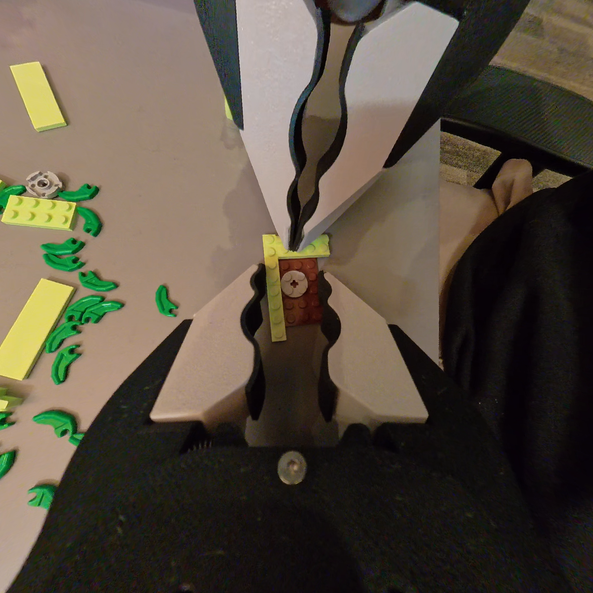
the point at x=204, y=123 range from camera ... 17.0 cm
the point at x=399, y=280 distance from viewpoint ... 16.6 cm
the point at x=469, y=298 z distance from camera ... 17.7 cm
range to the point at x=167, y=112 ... 16.8 cm
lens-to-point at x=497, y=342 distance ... 14.9 cm
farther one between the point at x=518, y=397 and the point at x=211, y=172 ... the point at x=211, y=172
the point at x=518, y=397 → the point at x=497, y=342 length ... 3.0 cm
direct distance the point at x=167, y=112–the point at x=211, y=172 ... 5.2 cm
